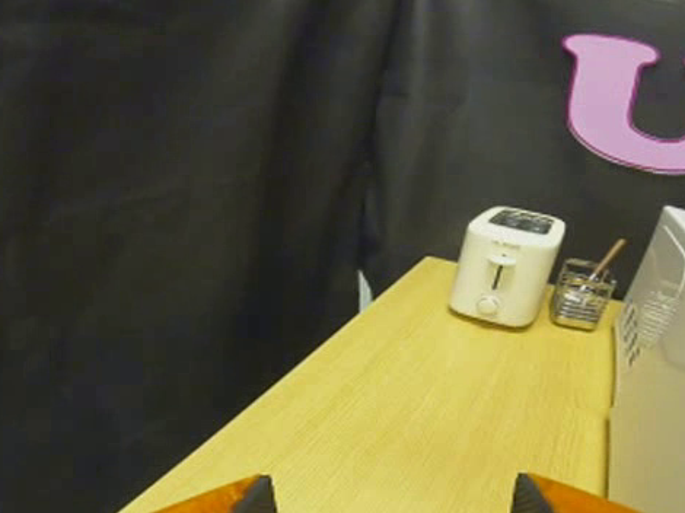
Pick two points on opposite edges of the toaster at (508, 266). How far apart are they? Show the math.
Real size: about 12.9 cm
Edge pixels: (459, 252), (549, 278)
Apparent size = sqrt((549 - 459)^2 + (278 - 252)^2) = 94 px
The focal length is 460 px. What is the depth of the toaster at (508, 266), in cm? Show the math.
Depth = focal length * real size / apparent size = 460 * 12.9 / 94 = 63.1 cm
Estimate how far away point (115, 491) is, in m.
0.525
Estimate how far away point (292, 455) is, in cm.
39.0
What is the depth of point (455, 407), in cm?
48.4
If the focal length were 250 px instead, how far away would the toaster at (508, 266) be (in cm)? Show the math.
Depth = focal length * real size / apparent size = 250 * 12.9 / 94 = 34.3 cm
